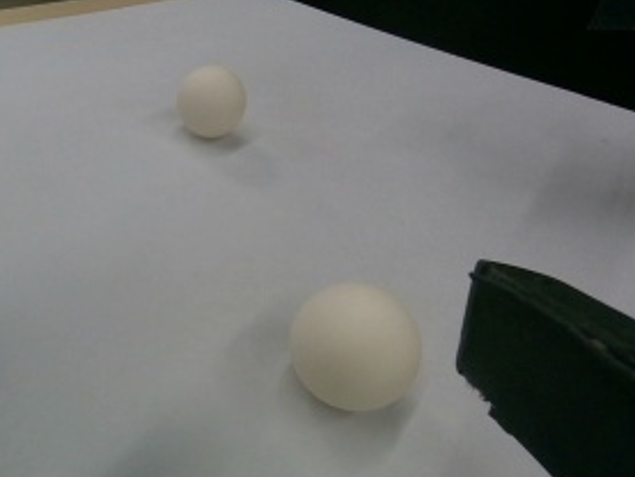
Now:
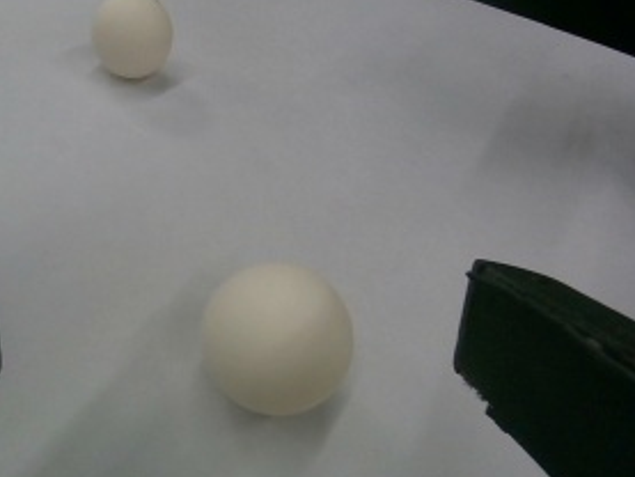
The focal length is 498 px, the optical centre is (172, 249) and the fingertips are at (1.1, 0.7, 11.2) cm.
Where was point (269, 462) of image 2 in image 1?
[349, 453]
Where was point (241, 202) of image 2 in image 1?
[311, 242]
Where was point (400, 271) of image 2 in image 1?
[457, 304]
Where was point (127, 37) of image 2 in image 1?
[206, 103]
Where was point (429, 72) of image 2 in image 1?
[476, 136]
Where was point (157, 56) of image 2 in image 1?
[232, 119]
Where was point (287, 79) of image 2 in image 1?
[346, 140]
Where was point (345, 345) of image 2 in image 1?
[414, 354]
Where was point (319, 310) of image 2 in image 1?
[394, 320]
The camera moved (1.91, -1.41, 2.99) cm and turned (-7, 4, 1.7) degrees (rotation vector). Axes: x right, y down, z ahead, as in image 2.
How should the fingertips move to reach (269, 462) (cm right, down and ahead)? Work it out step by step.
In image 1: (349, 453)
Lens distortion: small
Corrected for the turn = (349, 453) rotated by (7, -4, -1.7) degrees = (309, 377)
Shift in y = 377 − 462 = -85 px
Pixels from centre = 377 − 249 = 128 px
Depth = (focal length × move down − pixels from centre × move ahead) / shift = (498 × (-1.41) − 128 × 2.99) / (-85) = (-702.18 − 382.72) / (-85) = -1084.9 / (-85) = 12.8 cm
Right of the camera = (x − centre x) × depth / focal length = (269 − 172) × 12.8 / 498 = 2.5 cm
Down from the camera = (y − centre y) × depth / focal length = (462 − 249) × 12.8 / 498 = 5.5 cm
From the fingertips = (right, down, depth) − fingertips = (2.5, 5.5, 12.8) − (1.1, 0.7, 11.2) = (1.4, 4.8, 1.6) cm
If I closed now, would that point be between the fingertips? no
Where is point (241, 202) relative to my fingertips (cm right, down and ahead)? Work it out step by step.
In image 1: (311, 242)
Lens distortion: small
Corrected for the turn = (311, 242) rotated by (7, -4, -1.7) degrees = (274, 178)
Shift in x = 274 − 241 = 33 px
Pixels from centre = 274 − 172 = 102 px
Depth = (focal length × move right − pixels from centre × move ahead) / shift = (498 × 1.91 − 102 × 2.99) / 33 = (951.18 − 304.98) / 33 = 646.2 / 33 = 19.6 cm
Right of the camera = (x − centre x) × depth / focal length = (241 − 172) × 19.6 / 498 = 2.7 cm
Down from the camera = (y − centre y) × depth / focal length = (202 − 249) × 19.6 / 498 = -1.8 cm
From the fingertips = (right, down, depth) − fingertips = (2.7, -1.8, 19.6) − (1.1, 0.7, 11.2) = (1.6, -2.5, 8.4) cm
If I closed now, would that point be between the fingertips? no
